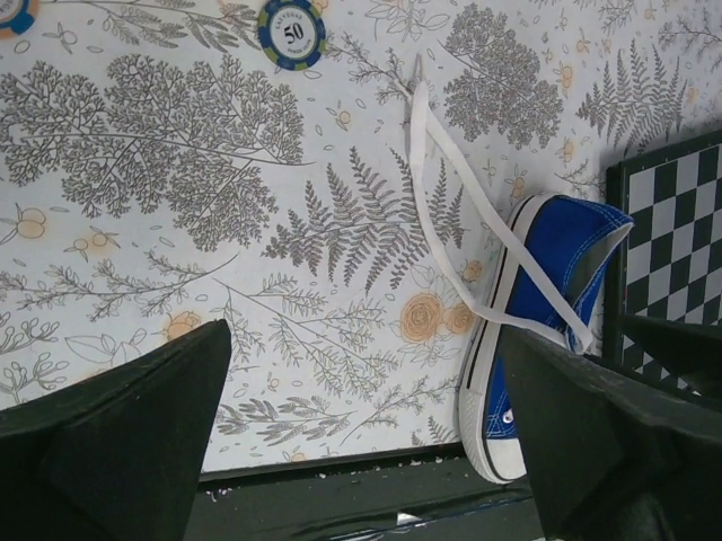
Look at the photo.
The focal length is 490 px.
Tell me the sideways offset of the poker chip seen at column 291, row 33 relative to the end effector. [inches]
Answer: 1.7 in to the left
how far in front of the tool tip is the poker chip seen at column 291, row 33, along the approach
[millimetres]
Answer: ~199 mm
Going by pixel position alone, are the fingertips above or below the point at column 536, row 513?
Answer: above
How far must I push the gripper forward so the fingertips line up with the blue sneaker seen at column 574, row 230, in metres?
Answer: ~0.175 m
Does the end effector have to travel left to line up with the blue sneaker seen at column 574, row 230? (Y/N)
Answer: N
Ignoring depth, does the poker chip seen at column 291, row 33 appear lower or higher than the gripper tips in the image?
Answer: higher
